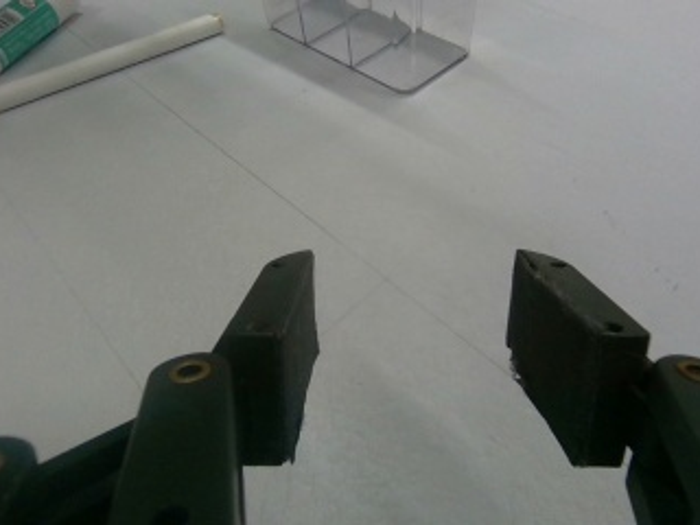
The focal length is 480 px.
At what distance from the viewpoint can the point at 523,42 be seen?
279mm

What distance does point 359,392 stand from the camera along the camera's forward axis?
0.161 meters

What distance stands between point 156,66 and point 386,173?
0.576 feet

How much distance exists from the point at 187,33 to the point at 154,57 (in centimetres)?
2.6

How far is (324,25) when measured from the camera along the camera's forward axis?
275 millimetres

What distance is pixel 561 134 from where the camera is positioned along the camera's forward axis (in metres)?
0.228

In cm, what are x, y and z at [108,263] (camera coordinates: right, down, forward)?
(-10.3, 0.0, 20.6)

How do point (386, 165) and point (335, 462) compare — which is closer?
point (335, 462)

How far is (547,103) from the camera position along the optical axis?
0.798 ft

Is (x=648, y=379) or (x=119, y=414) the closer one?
(x=648, y=379)

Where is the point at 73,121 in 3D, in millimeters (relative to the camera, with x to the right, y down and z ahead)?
(-154, -79, 272)

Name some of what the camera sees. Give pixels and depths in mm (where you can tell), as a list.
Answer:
- white stick (103, 62): 292 mm
- clear holder (372, 36)
- green label (9, 36): 306 mm

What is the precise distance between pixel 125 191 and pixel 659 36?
1.017 feet

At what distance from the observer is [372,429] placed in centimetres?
15.3

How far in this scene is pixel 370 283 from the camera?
187mm

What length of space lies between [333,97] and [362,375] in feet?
0.536

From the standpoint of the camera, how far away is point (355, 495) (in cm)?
14.2

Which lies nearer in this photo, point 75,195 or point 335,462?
point 335,462
